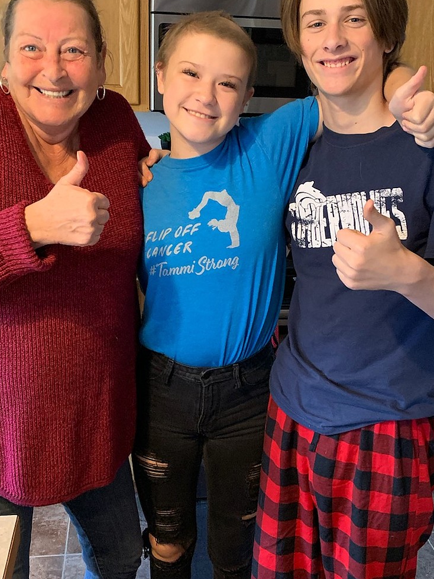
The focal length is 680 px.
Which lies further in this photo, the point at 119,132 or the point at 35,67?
the point at 119,132

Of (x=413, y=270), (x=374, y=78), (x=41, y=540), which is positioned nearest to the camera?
(x=413, y=270)

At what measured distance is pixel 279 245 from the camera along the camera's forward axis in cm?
128

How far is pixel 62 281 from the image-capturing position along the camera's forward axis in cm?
113

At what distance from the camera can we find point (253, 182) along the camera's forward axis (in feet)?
4.08

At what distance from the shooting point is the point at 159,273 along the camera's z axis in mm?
1258

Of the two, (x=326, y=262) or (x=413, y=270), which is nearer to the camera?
(x=413, y=270)

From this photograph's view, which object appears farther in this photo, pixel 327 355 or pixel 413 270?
pixel 327 355

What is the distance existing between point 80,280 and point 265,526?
0.60 meters

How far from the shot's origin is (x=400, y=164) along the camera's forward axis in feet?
3.60

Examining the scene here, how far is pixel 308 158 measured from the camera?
1261 mm

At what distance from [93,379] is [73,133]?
44cm

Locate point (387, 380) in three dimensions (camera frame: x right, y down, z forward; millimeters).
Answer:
(289, 154, 1145)

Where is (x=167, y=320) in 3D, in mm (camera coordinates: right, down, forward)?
(-93, 59, 1293)

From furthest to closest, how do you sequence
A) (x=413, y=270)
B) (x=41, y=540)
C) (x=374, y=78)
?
(x=41, y=540) → (x=374, y=78) → (x=413, y=270)

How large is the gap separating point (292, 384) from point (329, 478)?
6.9 inches

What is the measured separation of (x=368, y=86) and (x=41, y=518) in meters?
1.88

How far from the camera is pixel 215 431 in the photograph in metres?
1.35

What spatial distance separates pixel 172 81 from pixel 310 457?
0.73m

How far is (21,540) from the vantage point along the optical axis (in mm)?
1260

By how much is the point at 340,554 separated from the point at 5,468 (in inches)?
24.3

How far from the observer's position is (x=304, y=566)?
51.7 inches

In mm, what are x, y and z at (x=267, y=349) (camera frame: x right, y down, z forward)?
(105, 124, 1408)
